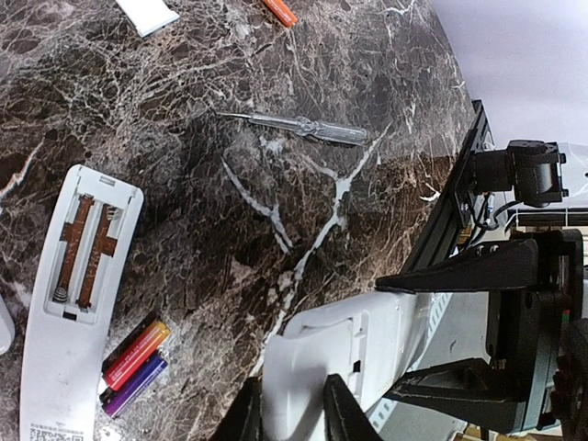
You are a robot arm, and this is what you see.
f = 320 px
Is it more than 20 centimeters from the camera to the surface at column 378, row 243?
yes

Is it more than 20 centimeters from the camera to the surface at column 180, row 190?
no

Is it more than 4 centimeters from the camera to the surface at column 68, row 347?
yes

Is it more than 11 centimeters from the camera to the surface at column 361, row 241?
yes

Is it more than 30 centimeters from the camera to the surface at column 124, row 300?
no

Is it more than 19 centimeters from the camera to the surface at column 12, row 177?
no

